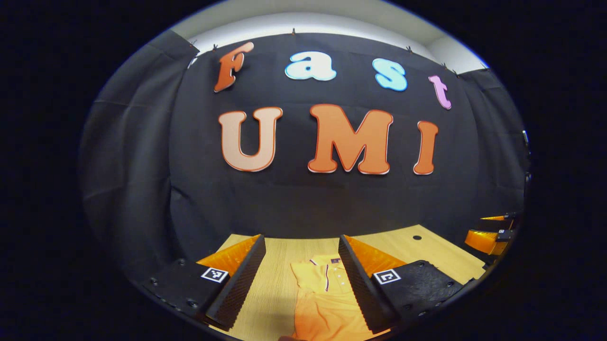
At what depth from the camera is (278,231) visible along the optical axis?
710 millimetres

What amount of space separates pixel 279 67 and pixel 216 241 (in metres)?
1.071

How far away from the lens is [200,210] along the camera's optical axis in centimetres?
63.3

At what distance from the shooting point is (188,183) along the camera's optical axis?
0.603 metres

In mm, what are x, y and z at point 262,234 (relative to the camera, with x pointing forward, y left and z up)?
(711, 207, -357)

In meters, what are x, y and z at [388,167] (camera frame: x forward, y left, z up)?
(0.648, -0.413, 0.037)

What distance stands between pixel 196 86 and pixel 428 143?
51.22 inches

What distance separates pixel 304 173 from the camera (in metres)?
0.652

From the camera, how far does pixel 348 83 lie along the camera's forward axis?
569mm

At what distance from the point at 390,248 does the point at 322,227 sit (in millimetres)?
368

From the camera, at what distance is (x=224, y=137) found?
1.981 ft

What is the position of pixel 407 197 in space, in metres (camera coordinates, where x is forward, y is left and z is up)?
(0.672, -0.567, -0.142)

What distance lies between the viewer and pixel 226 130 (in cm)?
59.7

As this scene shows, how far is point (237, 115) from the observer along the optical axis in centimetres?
58.6

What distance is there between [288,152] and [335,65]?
0.558 meters

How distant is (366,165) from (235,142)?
59.8cm

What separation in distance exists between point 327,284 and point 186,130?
0.976 m

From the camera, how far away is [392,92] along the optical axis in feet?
1.852
